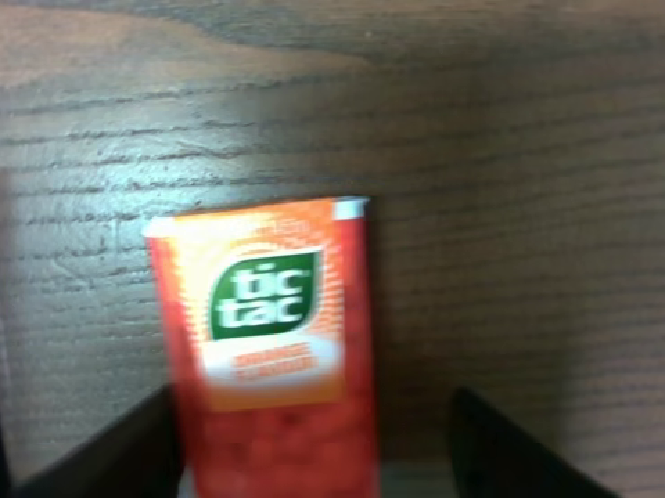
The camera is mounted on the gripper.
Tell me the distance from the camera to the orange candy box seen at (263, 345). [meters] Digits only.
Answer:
0.079
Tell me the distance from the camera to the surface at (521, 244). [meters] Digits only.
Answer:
0.097
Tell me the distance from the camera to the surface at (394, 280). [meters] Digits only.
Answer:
0.096
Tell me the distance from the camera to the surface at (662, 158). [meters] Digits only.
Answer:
0.097
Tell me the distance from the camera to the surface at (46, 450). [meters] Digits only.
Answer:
0.096
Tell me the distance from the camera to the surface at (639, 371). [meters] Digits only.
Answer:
0.104
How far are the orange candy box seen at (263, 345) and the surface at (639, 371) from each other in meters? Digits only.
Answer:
0.085
